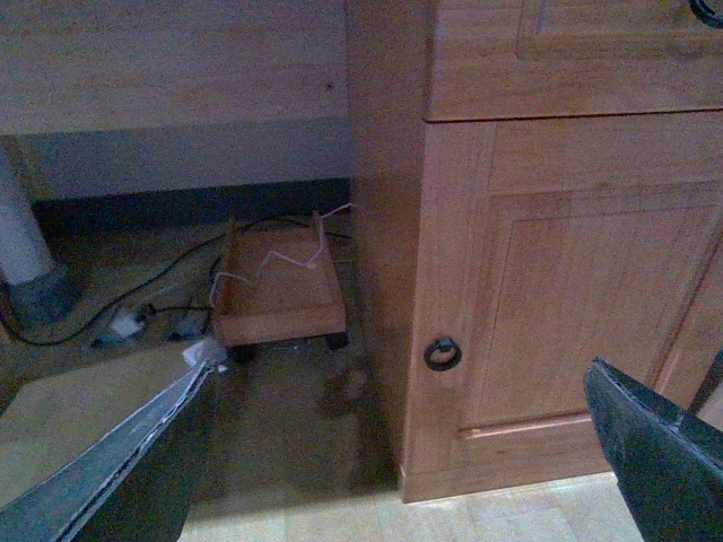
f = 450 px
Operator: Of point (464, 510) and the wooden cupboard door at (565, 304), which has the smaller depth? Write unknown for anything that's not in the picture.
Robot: The closer one is the wooden cupboard door at (565, 304).
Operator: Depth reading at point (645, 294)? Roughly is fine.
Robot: Estimated at 489 mm.
